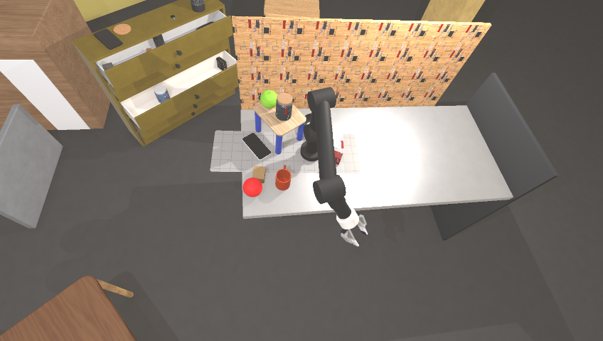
Q1. Can you tell if the phone located at 257,146 is more than 3 metres away from the camera?
[A] Yes
[B] No
A1. [B] No

Q2. How far away does the card located at 338,141 sit from the point where this was shot?
[A] 2.36 metres
[B] 1.48 metres
[C] 0.93 metres
A2. [B] 1.48 metres

Q3. In this picture, how far from the camera is the jar located at 284,106?
[A] 2.06 metres
[B] 1.23 metres
A3. [B] 1.23 metres

Q4. From the camera's point of view, which is nearer: the point at 328,144 or the box located at 259,172?
[A] the box located at 259,172
[B] the point at 328,144
A4. [B] the point at 328,144

